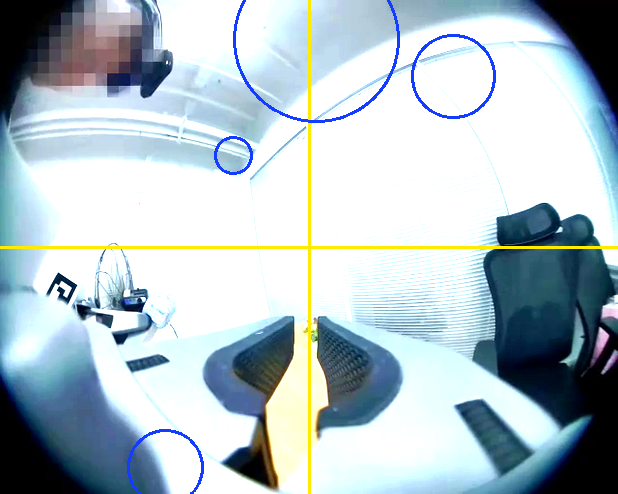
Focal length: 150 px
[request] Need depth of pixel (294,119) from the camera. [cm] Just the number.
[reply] 130
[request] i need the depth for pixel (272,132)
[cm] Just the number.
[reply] 155
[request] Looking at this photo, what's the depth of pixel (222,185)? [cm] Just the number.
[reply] 187
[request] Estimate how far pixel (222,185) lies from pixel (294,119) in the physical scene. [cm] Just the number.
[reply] 134
